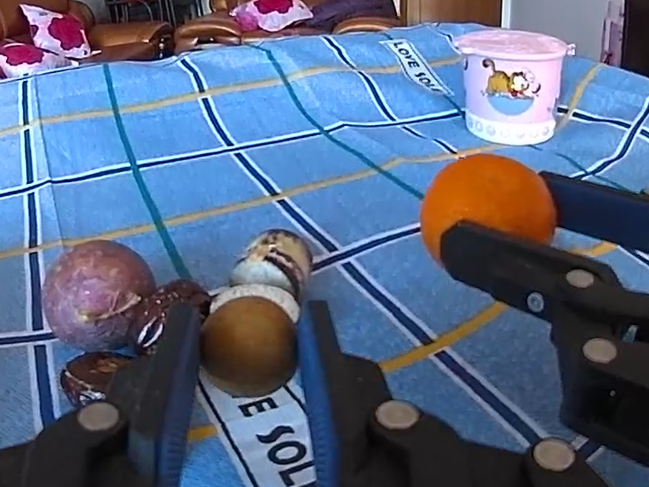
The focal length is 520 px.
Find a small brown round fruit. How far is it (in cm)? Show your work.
Pixel: (250, 335)
Opposite edges: (249, 296), (249, 397)
Size in the image = 397 - 296 = 101 px
True size ≈ 2.5 cm
Distance from the camera = focal length × true size / size in the image = 520 × 2.5 / 101 = 12.9 cm
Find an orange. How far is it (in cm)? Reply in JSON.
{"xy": [482, 189], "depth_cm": 14.8}
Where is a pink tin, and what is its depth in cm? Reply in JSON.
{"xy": [510, 70], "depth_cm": 37.4}
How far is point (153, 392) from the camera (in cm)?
8.5
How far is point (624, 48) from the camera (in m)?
1.586
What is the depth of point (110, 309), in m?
0.191
